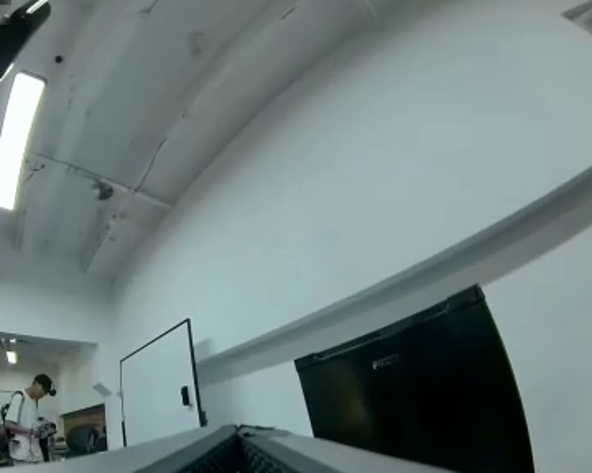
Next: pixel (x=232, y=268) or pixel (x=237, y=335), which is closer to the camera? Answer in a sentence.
It looks like pixel (x=237, y=335) is nearer.
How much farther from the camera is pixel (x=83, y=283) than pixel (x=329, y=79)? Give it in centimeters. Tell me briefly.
By about 86 cm.
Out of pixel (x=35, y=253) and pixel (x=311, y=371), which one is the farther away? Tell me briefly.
pixel (x=35, y=253)
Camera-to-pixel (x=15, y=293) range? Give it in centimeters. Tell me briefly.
Estimated at 167 cm.
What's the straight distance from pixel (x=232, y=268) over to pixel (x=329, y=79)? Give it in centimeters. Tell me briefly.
roughly 138 cm
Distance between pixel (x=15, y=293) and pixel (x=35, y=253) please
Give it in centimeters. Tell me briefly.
Estimated: 62 cm.
